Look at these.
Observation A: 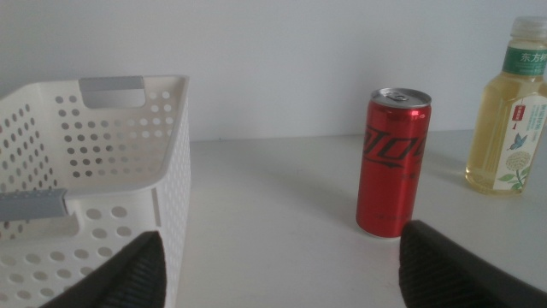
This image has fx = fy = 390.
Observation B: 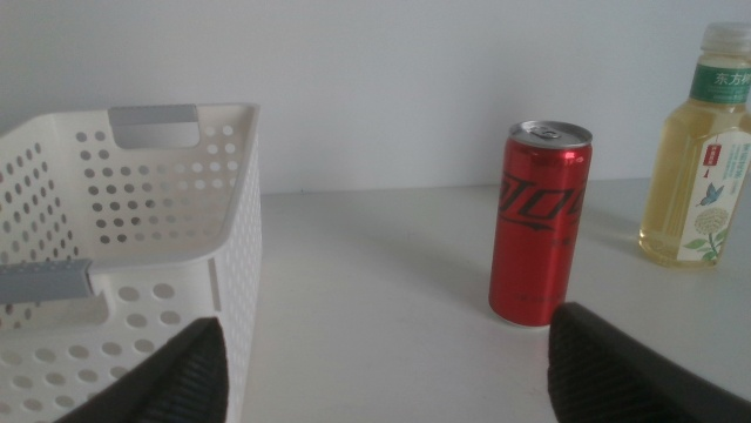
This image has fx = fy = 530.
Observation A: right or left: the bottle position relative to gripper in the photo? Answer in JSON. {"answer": "right"}
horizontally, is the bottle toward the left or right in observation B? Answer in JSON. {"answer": "right"}
